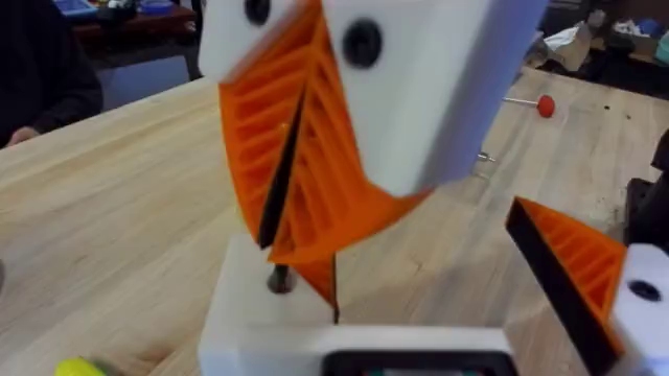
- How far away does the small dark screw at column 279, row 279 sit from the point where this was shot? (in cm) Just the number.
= 11.7
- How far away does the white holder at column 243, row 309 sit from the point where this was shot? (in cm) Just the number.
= 9.8
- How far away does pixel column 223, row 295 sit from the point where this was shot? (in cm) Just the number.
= 10.2
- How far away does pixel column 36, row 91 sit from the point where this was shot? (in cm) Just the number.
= 97.2
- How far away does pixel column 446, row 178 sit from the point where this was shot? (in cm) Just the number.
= 10.3
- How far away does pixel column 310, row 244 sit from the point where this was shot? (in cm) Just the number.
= 13.2
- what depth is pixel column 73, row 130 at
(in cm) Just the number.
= 54.5
